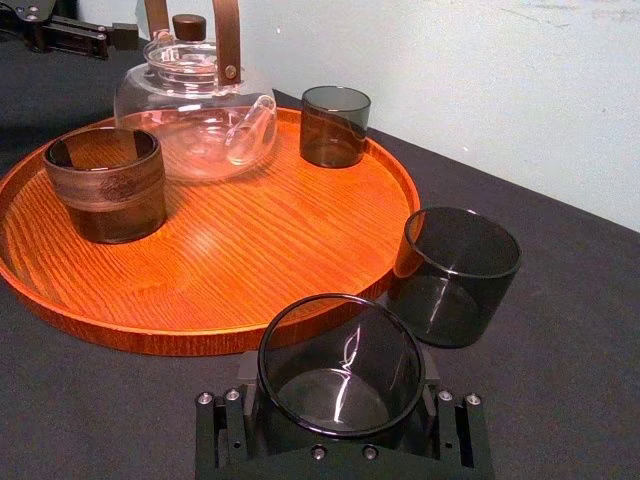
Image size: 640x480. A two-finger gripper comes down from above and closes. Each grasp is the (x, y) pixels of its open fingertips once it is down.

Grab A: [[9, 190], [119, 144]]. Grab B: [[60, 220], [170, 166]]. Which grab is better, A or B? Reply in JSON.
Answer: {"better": "B", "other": "slips"}

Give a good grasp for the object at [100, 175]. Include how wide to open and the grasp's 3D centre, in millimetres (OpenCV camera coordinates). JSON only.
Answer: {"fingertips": [[40, 200], [179, 175]], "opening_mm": 90, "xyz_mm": [-147, -42, 276]}

